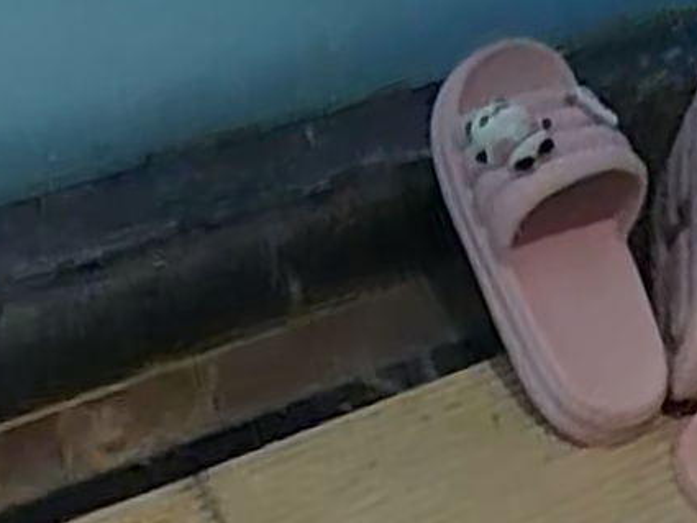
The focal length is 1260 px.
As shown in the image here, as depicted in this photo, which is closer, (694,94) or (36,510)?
(36,510)

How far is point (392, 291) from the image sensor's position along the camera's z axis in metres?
0.793

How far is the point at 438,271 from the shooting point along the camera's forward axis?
0.793 metres

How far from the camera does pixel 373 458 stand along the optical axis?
710mm

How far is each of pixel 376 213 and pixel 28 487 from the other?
0.257 metres

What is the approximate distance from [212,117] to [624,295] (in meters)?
0.263

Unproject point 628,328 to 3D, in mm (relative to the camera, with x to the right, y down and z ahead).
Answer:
(162, 39, 727)

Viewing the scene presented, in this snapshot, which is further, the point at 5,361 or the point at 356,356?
the point at 356,356

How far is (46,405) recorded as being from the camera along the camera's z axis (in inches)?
29.42

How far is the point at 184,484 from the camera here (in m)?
0.693

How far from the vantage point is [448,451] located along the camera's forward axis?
0.717m

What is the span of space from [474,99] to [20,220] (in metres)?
0.273

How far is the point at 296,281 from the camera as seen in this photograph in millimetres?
777

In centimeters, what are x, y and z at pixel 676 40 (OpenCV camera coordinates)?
(21.5, -14.5, 82.2)

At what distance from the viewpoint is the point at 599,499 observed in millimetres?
696

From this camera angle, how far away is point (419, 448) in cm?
71.7

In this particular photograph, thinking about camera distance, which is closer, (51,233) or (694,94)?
(51,233)

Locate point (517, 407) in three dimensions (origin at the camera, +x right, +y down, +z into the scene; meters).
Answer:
(0.098, 0.085, 0.736)

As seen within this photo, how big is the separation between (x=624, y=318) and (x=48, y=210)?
13.13 inches

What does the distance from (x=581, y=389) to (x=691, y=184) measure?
0.479 ft

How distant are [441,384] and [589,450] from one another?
0.094 m
